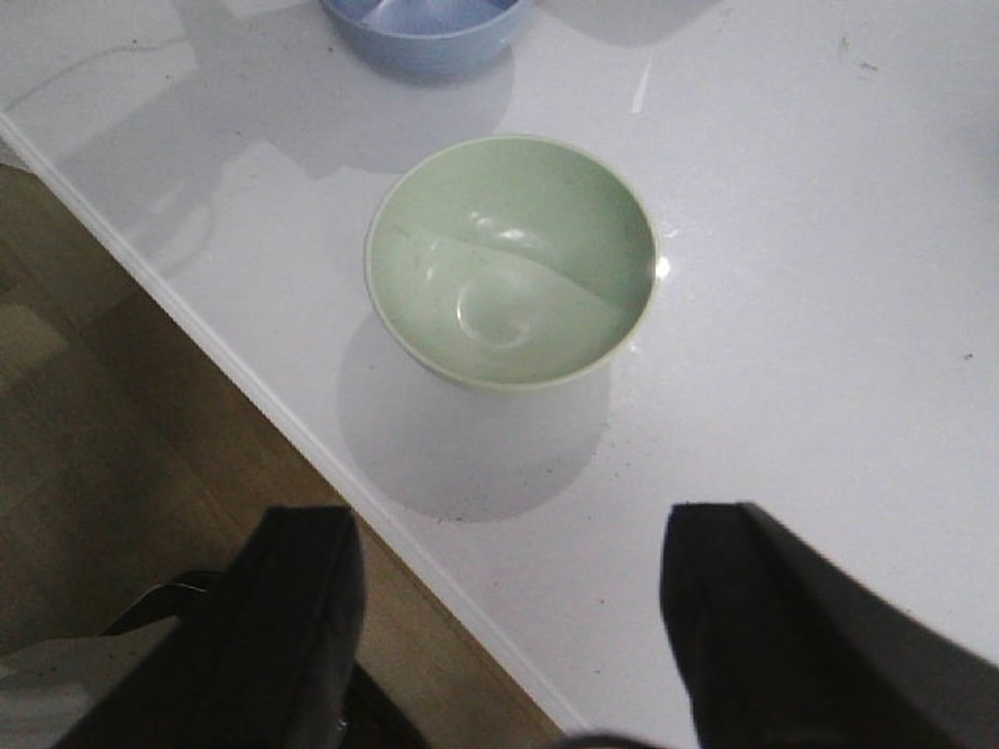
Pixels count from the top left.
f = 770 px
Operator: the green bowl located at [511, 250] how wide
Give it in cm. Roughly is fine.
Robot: ~13 centimeters.
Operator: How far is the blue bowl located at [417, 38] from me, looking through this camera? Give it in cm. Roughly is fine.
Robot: ~40 centimeters.
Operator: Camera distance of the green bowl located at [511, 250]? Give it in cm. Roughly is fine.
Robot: ~40 centimeters.
